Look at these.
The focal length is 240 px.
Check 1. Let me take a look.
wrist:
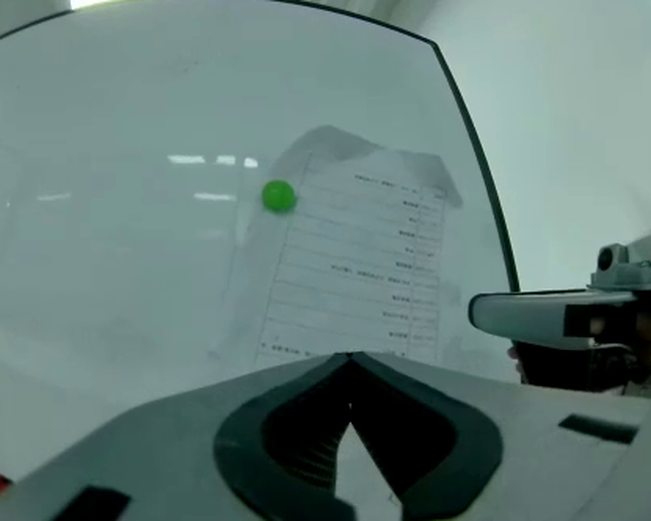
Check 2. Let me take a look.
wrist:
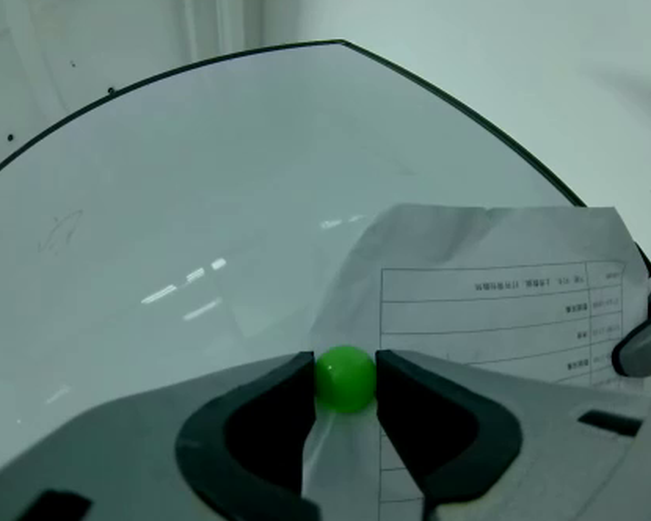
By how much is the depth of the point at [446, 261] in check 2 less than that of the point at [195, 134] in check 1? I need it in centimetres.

7.5 cm.

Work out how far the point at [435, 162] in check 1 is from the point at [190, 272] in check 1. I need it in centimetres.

About 30.9 cm.

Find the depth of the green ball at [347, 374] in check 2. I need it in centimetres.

About 10.5 cm.

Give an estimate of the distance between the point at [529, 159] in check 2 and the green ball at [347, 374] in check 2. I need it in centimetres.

About 30.0 cm.

